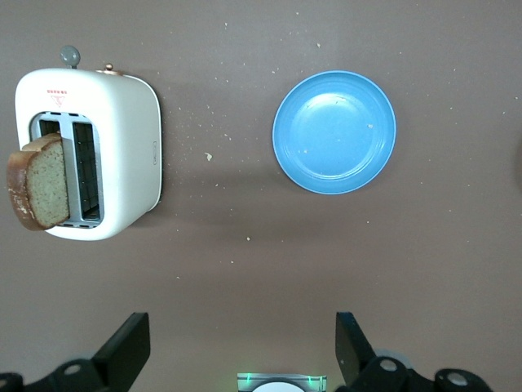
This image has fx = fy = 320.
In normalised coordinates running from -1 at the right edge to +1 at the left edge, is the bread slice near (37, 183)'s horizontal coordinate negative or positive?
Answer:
positive
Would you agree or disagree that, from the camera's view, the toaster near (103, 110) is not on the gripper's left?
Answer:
disagree
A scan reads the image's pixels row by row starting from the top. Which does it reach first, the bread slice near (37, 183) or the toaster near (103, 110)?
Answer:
the toaster
